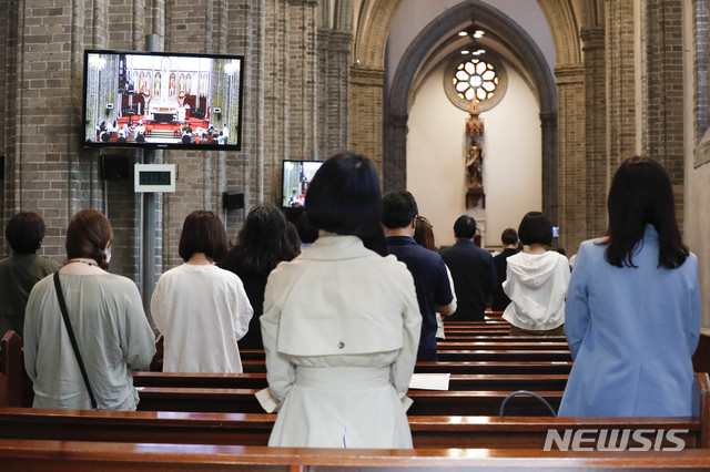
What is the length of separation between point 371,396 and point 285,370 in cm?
27

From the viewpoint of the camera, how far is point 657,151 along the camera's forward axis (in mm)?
12867

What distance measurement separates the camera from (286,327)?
102 inches

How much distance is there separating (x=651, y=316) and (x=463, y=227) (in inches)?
169

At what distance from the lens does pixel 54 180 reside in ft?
28.4

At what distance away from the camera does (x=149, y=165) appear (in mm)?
8305

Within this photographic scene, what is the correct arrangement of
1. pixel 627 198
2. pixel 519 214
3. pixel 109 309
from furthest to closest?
pixel 519 214
pixel 109 309
pixel 627 198

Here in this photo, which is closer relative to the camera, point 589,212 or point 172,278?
point 172,278

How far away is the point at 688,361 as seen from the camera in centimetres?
324

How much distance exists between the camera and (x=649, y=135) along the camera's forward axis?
13047mm

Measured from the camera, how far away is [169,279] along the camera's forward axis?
189 inches

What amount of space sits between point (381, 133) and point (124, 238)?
18.4 metres

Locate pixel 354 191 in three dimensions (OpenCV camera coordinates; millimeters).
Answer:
(-2, -131, 2592)

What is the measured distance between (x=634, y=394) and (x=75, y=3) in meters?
7.26

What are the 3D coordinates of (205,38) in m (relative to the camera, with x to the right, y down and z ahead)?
(-2.03, -2.69, 12.02)

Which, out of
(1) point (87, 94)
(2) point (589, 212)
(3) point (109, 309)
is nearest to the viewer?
(3) point (109, 309)

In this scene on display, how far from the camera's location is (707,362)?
5.57 meters

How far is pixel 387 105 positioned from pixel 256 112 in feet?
67.4

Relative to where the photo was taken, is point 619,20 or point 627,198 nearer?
point 627,198

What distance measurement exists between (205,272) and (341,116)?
18.0m

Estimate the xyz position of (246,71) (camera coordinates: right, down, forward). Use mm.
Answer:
(-1624, -2473, 13297)

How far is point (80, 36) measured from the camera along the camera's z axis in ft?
28.8
